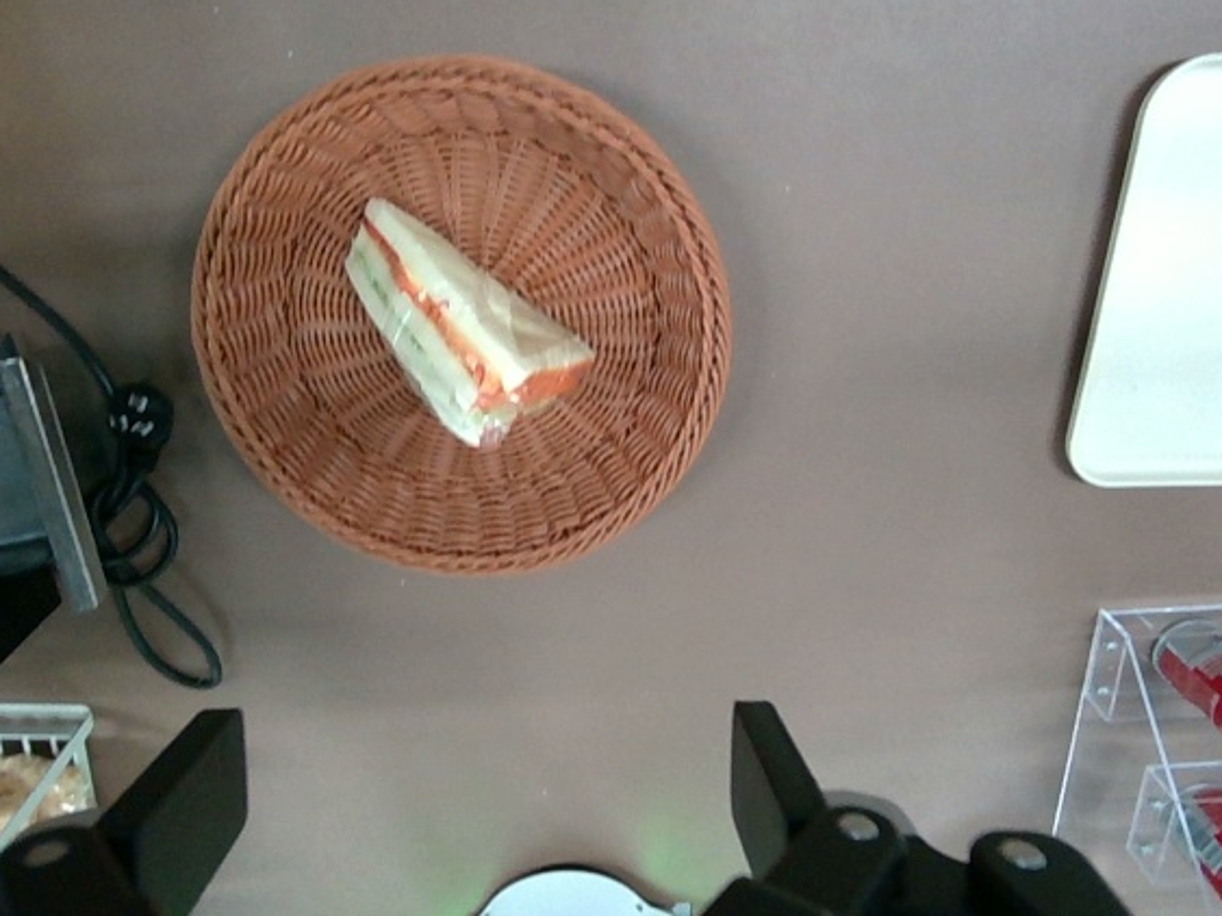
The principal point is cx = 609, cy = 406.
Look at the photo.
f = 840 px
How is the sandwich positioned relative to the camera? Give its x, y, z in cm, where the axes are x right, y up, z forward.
(-7.7, 4.4, 44.3)

